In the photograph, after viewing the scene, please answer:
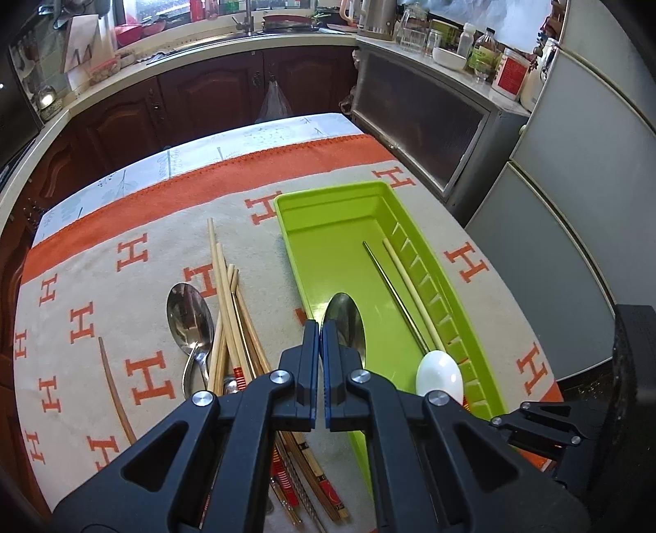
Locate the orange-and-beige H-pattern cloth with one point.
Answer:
(103, 287)

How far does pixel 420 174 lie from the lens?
715 millimetres

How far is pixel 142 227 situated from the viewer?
0.255m

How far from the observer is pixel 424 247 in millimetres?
211

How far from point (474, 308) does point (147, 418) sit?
0.333m

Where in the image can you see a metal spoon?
(343,324)

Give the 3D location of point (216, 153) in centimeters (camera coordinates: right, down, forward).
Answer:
(-16.4, -16.2, 34.7)

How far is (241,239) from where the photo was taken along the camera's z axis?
0.834 ft

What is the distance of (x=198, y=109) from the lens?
0.698m

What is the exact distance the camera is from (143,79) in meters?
0.495

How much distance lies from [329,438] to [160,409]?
144mm

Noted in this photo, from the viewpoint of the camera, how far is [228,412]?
64mm

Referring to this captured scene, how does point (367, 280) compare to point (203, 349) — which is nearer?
point (203, 349)

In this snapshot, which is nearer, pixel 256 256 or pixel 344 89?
pixel 256 256

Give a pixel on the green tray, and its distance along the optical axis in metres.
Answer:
(328,230), 0.265 metres

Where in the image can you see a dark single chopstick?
[114,390]

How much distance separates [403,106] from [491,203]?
416mm

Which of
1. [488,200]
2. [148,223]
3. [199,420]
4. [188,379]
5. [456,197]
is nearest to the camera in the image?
[199,420]

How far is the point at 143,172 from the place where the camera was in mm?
321

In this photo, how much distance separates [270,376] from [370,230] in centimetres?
21.5

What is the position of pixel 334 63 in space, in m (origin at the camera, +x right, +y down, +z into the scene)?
(0.051, -0.747, 0.762)
